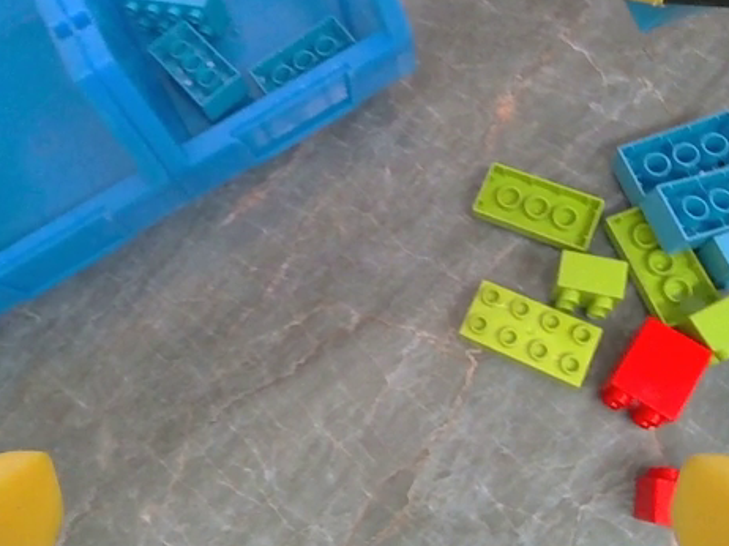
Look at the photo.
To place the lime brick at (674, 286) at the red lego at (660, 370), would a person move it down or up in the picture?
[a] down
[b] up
a
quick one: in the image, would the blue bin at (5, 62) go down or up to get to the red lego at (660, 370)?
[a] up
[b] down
b
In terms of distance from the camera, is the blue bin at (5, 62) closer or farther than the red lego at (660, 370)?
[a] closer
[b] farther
b
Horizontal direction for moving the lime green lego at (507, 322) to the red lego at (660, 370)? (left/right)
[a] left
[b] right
b
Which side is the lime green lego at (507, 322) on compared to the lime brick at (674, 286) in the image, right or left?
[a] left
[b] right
a
